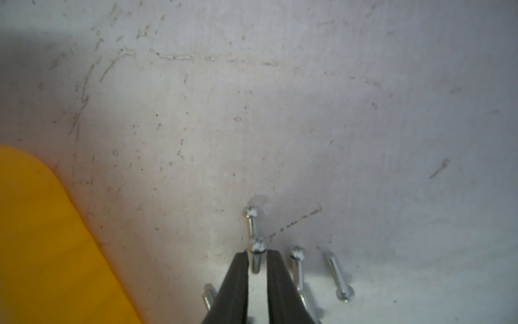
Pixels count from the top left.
To line the gripper up with the screws at pixel (339, 276) in its own frame, it must move 0.6 inches down.
The screw at pixel (256, 262) has a depth from the camera of 4.2 inches.
Relative to the gripper, the screws at pixel (339, 276) is on the right.
